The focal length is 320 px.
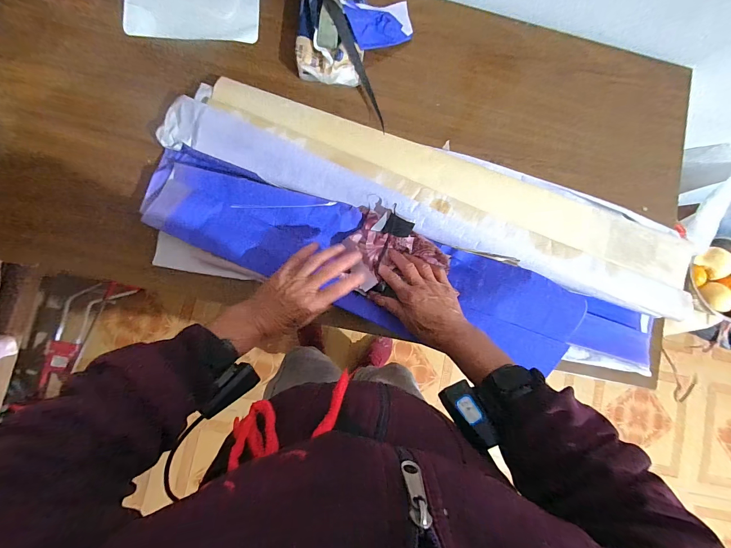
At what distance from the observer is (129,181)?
47.4 cm

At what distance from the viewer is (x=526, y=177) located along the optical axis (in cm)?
48.0

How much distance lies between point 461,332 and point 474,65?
0.429 metres

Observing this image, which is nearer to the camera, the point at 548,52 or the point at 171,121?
the point at 171,121

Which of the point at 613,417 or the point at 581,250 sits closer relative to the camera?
the point at 581,250

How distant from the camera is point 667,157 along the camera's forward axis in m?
0.520

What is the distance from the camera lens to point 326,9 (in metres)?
0.451

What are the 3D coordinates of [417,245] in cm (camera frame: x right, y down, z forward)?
(7.5, -4.0, 46.2)

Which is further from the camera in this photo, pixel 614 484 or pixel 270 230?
pixel 270 230

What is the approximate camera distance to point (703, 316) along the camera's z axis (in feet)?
2.819

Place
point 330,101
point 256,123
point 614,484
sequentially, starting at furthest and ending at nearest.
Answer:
point 330,101 → point 256,123 → point 614,484

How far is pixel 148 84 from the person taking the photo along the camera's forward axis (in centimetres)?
47.6

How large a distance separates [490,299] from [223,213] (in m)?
0.391

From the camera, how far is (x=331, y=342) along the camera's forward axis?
120.4 cm

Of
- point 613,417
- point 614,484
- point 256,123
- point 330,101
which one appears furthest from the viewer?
point 613,417

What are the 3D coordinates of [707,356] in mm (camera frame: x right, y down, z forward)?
(1401, 341, 1325)

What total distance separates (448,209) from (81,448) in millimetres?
451

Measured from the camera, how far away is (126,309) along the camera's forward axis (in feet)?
3.493

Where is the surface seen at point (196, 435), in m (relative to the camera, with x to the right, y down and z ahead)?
(-0.184, 0.176, 0.352)

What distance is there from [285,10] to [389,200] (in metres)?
0.341

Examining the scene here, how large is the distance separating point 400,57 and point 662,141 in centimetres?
43.8

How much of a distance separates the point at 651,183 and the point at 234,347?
0.668m

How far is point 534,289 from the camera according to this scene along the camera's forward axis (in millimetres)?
433
